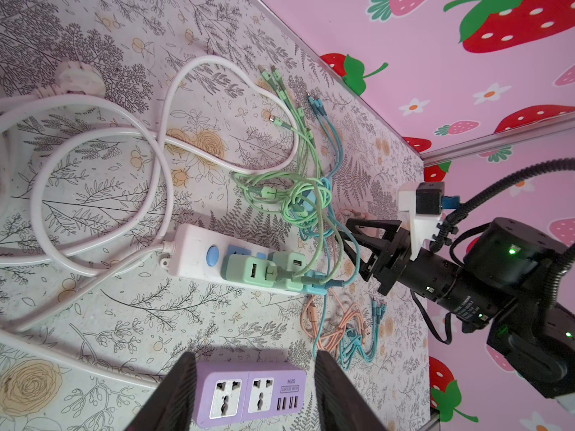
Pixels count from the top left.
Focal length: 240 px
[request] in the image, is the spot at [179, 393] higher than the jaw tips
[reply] No.
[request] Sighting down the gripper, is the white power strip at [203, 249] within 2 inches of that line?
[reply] no
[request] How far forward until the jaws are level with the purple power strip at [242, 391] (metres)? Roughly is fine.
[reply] Roughly 0.10 metres.
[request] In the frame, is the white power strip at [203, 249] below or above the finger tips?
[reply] The white power strip at [203, 249] appears above the finger tips in the frame.
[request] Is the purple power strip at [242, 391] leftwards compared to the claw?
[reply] yes
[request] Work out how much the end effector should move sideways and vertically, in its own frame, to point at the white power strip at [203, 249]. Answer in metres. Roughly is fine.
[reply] The sideways and vertical offset from the gripper's axis to the white power strip at [203, 249] is 0.06 metres to the left and 0.05 metres down.
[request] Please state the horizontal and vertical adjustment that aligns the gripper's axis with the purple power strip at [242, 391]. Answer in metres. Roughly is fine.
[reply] The gripper should go 0.02 metres to the left and 0.18 metres down.
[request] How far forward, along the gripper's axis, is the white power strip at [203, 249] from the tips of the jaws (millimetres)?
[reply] Estimated 151 millimetres.
